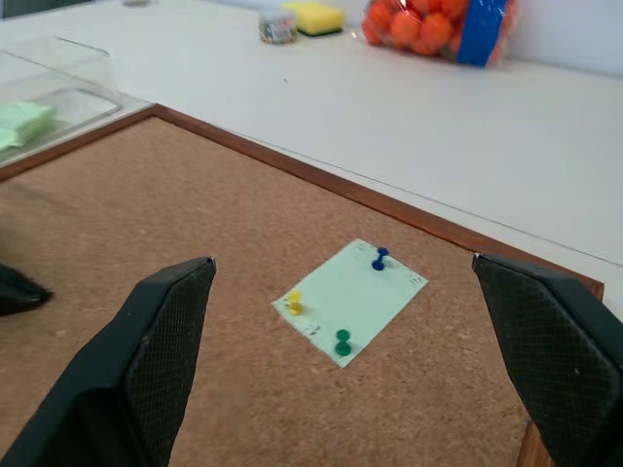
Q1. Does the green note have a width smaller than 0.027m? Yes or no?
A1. no

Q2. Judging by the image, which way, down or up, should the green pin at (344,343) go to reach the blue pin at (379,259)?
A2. up

